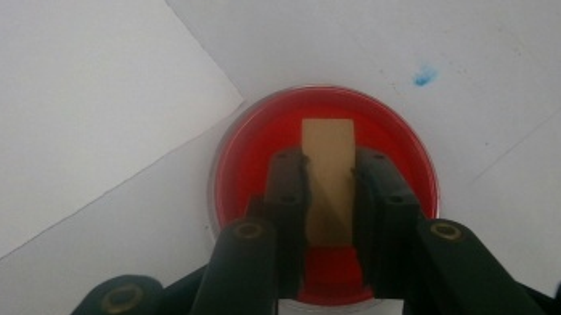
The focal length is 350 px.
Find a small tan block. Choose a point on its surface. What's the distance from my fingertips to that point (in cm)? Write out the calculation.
Where the fingertips would meet: at (326, 187), depth ≈ 11.2 cm
Small tan block: at (328, 145), depth ≈ 9.8 cm
Ahead = object depth - fingertip depth = 9.8 - 11.2 = -1.4 cm
Right of the fingertips ≈ 0.0 cm
Down from the fingertips ≈ -1.3 cm
Straight-line distance = √(ahead² + right² + down²) = √((-1.4)² + 0.0² + (-1.3)²) = 1.9 cm
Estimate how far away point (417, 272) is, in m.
0.073
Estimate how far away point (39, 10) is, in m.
0.144
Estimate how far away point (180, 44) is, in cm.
14.5
